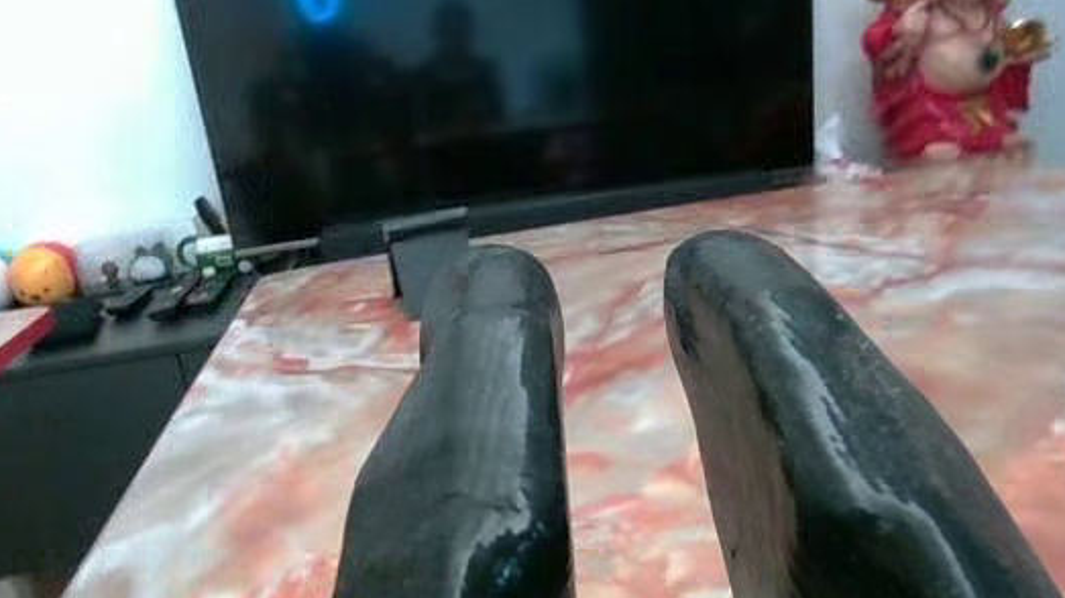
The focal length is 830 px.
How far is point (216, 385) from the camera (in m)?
0.60
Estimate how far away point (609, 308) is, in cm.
64.6
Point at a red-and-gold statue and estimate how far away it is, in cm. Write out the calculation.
Location: (951, 66)
Opposite edges: (873, 61), (1045, 31)
Size in pixels = sqrt((1045 - 873)**2 + (61 - 31)**2) = 175 px
Physical size ~ 31.0 cm
Distance = focal length * physical size / size in pixels = 830 * 31.0 / 175 = 147.0 cm
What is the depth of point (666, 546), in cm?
34.9
